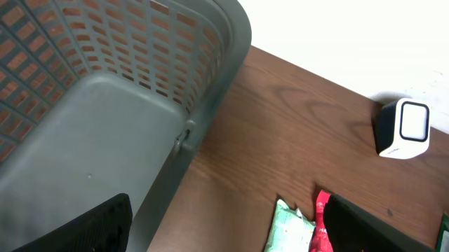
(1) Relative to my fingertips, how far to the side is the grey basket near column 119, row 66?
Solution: left 20.1 cm
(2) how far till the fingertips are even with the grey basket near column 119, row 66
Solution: 36.4 cm
